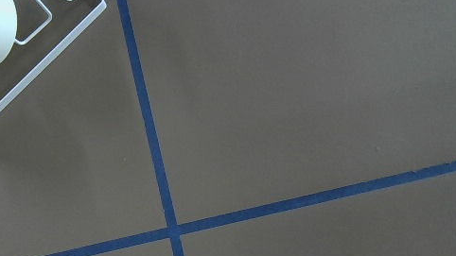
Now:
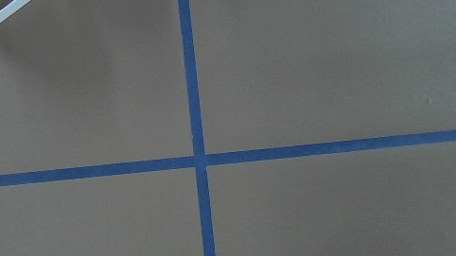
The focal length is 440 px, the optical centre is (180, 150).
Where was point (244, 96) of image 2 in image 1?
[206, 167]
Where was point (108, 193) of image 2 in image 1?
out of view
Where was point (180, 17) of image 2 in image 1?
[139, 103]
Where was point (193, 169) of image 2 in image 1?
[168, 240]
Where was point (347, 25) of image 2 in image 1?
[291, 89]
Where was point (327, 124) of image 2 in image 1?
[285, 182]
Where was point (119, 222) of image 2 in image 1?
out of view
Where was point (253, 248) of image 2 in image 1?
out of view
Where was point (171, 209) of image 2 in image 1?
out of view
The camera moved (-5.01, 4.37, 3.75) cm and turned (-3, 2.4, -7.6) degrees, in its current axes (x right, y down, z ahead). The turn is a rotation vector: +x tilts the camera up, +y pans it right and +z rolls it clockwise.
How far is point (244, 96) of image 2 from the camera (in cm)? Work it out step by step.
Match in image 1: (206, 167)
Lens distortion: small
With the camera's turn undone = (206, 167) rotated by (3, -2.4, 7.6) degrees = (187, 146)
Disparity in x = 187 - 244 = -57 px
Pixels from centre = 187 - 180 = 7 px
Depth = (focal length × move right - pixels from centre × move ahead) / disparity = (440 × (-5.01) - 7 × 3.75) / (-57) = (-2204.4 - 26.25) / (-57) = -2230.65 / (-57) = 39.1 cm
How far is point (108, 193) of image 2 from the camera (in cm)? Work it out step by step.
Match in image 1: out of view, so can't triangulate
Depth ≈ 38.3 cm
